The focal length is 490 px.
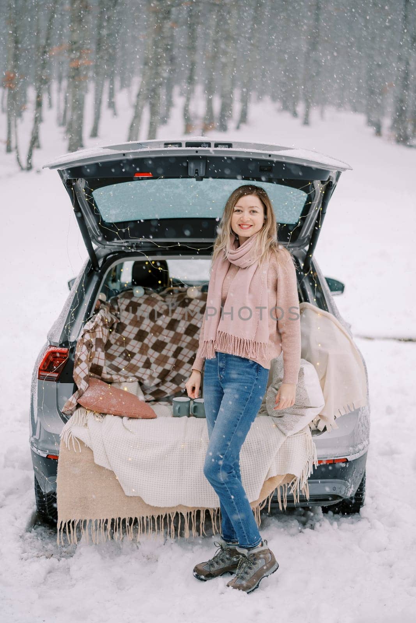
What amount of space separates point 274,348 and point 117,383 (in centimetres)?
135

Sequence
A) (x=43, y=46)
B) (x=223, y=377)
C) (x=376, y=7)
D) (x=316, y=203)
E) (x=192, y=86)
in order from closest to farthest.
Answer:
(x=223, y=377) → (x=316, y=203) → (x=43, y=46) → (x=192, y=86) → (x=376, y=7)

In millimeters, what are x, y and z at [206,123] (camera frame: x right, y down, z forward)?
(-53, -8568, 22438)

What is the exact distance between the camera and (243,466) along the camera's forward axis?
99.3 inches

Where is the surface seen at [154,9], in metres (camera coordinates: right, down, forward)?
(-1.48, -8.37, 13.66)

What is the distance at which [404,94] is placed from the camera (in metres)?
24.1

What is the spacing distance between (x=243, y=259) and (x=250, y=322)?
31 centimetres

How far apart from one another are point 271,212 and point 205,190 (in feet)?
2.33

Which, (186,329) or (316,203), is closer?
(316,203)

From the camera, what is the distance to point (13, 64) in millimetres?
21562

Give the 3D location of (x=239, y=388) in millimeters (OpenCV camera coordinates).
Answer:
(147, 361, 2297)

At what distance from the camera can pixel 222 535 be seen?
8.25 feet

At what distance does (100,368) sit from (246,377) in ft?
4.16

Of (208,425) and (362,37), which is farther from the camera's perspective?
(362,37)

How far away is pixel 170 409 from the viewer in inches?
125

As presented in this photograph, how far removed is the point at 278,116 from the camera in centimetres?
3219

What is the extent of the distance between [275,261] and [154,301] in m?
1.73

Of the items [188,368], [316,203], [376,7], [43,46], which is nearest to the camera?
[316,203]

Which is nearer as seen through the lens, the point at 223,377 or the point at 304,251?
the point at 223,377

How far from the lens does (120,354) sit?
3.64m

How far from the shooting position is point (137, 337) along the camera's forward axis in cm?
378

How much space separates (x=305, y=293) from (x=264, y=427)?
1.01 m

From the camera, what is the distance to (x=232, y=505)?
7.62 feet
